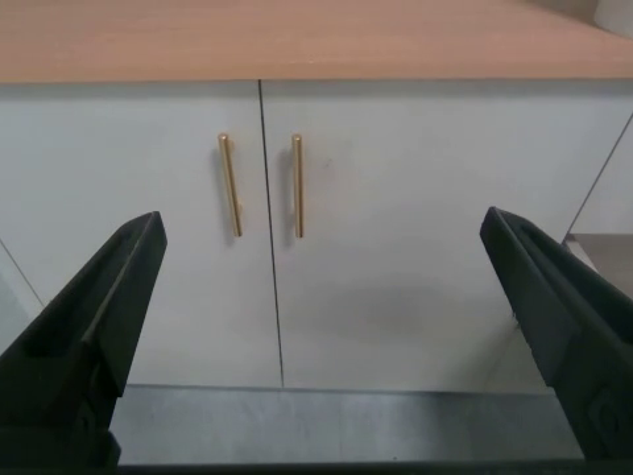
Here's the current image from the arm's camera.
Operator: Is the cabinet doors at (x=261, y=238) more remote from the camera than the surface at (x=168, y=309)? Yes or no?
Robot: no
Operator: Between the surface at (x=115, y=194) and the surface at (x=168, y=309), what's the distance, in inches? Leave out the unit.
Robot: 9.7
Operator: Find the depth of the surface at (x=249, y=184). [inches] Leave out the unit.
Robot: 21.2
